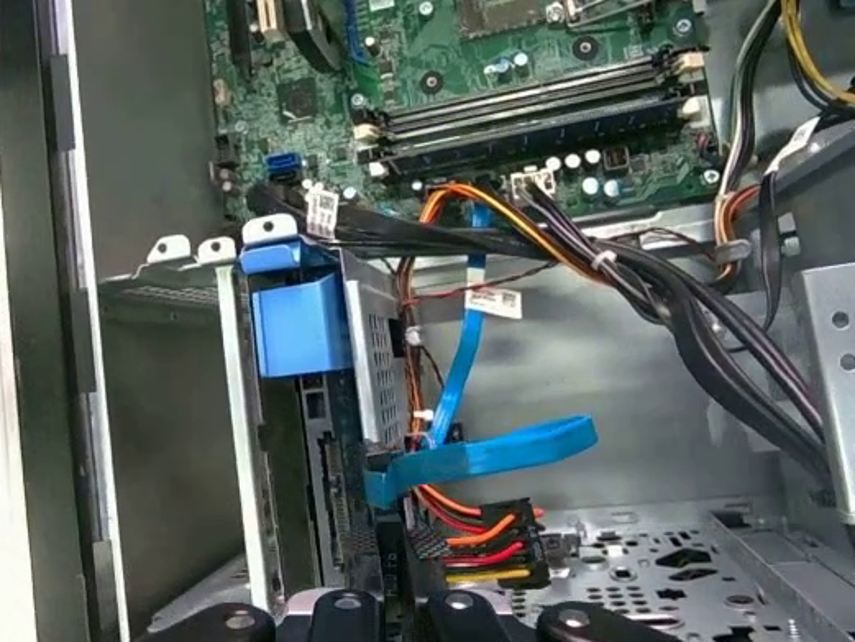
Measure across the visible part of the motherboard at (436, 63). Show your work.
True size: about 24.9 cm
Edges: (212, 63), (703, 63)
Size in the image = 703 - 212 = 491 px
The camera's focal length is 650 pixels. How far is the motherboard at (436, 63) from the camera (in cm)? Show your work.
Depth = focal length * true size / size in the image = 650 * 24.9 / 491 = 33.0 cm
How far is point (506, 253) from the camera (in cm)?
27.1
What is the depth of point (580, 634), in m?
0.098
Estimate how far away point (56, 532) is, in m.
0.192
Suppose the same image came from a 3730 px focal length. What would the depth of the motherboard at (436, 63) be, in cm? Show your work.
Depth = focal length * true size / size in the image = 3730 * 24.9 / 491 = 189.2 cm
